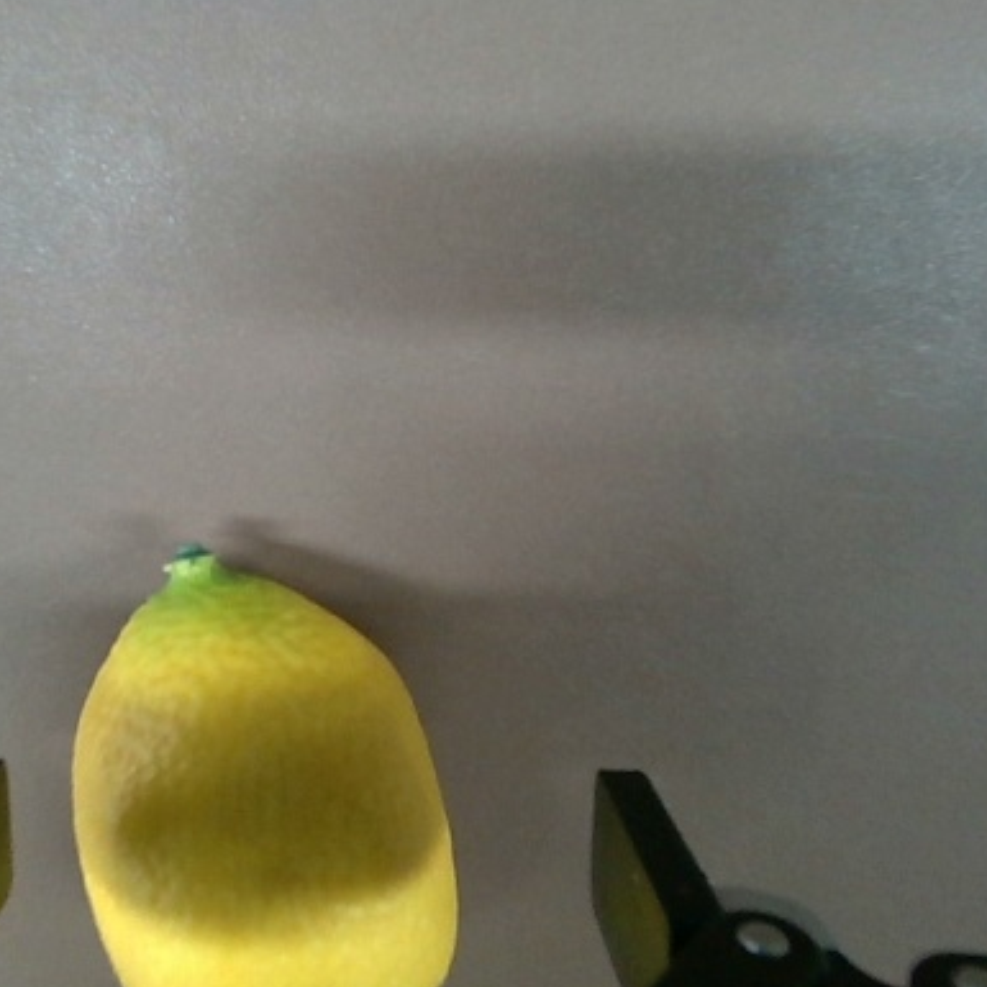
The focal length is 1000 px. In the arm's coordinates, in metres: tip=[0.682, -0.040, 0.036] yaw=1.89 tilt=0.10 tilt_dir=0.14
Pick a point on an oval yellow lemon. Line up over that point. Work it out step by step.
Oval yellow lemon: pixel (267, 829)
Going straight down, the gripper lands at: (302, 817)
Error right in the picture: about -0.003 m
Error up in the picture: about 0.007 m
Picture right, in the arm's axes = (cos(yaw), sin(yaw)) = (cos(1.89), sin(1.89)) = (-0.314, 0.949)
Picture up, in the arm's axes = (-sin(yaw), cos(yaw)) = (-0.949, -0.314)
Move = error right * picture right + error up * picture up = -0.003 * (-0.314, 0.949) + 0.007 * (-0.949, -0.314) = (-0.006, -0.005) m
New position = tip + move = (0.682, -0.040) + (-0.006, -0.005) = (0.676, -0.045) m
Distance to move = sqrt((-0.006)^2 + (-0.005)^2) = 0.008 m
Lined up before the move (within 0.02 m)? 0.008 < 0.02, so yes
